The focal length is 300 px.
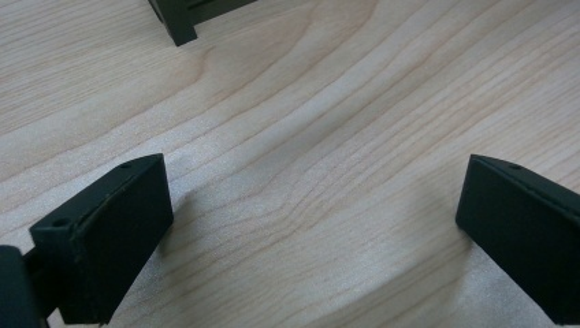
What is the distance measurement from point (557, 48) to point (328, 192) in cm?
15.6

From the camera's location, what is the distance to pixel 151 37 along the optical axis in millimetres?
159

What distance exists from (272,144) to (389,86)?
6.8cm

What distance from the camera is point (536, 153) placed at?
14.1 centimetres

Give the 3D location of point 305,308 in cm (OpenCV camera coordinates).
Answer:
(0.7, 5.7, 11.6)

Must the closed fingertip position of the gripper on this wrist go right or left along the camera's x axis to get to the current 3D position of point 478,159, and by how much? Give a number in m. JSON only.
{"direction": "right", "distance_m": 0.045}

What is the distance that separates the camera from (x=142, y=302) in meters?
0.10

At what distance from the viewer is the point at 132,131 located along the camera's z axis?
0.453 ft

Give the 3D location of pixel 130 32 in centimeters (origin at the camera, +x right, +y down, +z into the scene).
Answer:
(-8.6, -7.2, 16.0)

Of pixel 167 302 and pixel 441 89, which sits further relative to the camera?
pixel 441 89

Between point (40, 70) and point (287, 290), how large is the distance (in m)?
0.16

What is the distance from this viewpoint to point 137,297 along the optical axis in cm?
10.1

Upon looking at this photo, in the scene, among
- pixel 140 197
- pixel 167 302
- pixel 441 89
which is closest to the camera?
pixel 140 197

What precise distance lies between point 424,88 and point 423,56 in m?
0.02

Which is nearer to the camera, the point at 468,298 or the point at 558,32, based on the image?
the point at 468,298

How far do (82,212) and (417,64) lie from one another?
6.36 inches

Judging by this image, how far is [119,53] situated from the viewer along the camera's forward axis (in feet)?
0.51

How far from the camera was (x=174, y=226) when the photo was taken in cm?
10.3

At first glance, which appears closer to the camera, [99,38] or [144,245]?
[144,245]

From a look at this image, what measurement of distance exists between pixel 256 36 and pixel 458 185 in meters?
0.13

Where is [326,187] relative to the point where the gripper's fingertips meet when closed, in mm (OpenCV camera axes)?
(6, 4, 22)

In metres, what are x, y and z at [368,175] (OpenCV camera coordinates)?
(0.037, 0.006, 0.137)

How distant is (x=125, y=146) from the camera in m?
0.14

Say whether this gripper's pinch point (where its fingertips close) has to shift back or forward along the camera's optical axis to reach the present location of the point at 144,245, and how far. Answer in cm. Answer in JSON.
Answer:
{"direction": "back", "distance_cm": 3.0}

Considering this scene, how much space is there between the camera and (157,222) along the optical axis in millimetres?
89

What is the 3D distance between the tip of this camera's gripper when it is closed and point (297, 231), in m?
0.03

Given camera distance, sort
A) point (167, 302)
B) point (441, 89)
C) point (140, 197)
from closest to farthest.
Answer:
1. point (140, 197)
2. point (167, 302)
3. point (441, 89)
